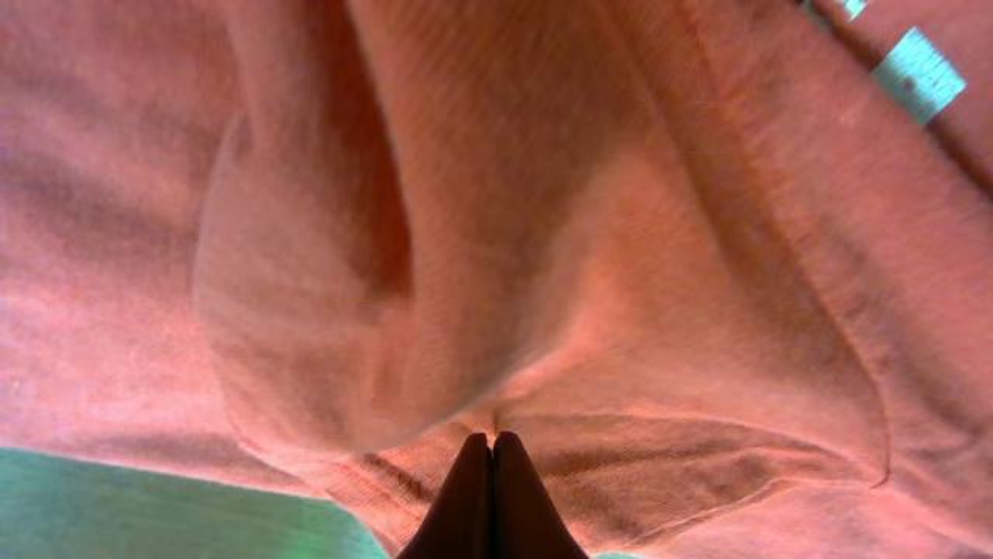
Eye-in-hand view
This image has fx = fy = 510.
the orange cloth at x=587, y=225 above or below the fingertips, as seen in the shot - Above.
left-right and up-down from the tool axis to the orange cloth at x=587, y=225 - Right by 1 cm, then up by 5 cm.
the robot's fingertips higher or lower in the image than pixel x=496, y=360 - Lower.
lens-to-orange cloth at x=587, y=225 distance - 7 cm.
